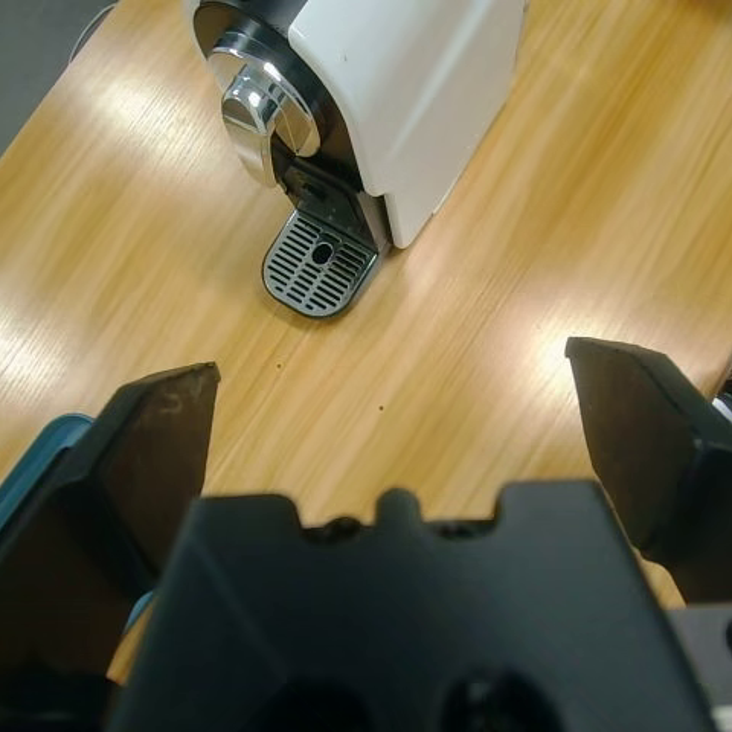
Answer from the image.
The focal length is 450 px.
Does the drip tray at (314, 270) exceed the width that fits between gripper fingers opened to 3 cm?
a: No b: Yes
b
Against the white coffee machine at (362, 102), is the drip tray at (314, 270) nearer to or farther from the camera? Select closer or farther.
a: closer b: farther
b
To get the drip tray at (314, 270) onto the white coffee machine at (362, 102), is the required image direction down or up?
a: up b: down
a
